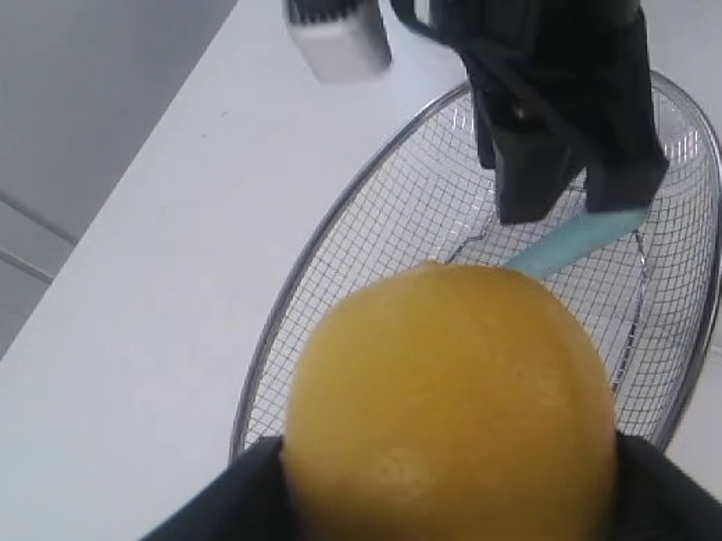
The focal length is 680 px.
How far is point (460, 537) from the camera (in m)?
0.094
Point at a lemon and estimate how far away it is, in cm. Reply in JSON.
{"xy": [451, 454], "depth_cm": 9.5}
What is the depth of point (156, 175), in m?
0.625
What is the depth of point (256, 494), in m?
0.096
